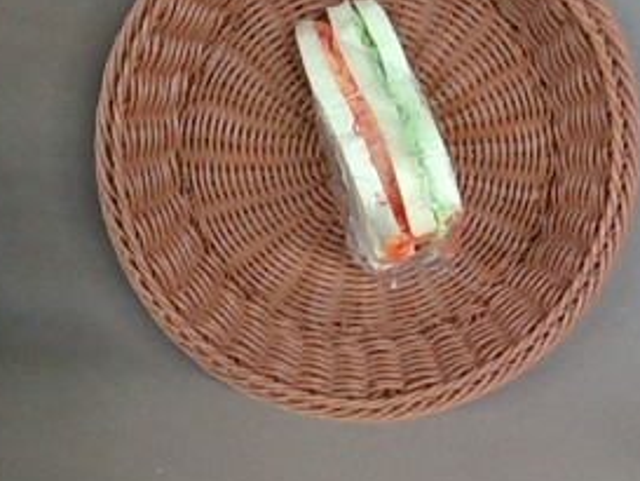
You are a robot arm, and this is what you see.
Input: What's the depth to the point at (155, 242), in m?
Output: 0.526
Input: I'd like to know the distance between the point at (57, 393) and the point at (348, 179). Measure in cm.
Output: 25.5
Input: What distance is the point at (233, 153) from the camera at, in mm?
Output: 543
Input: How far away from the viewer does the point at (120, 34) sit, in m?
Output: 0.497
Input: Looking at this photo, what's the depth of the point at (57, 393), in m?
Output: 0.591
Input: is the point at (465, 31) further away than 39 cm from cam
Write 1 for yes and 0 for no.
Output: 1
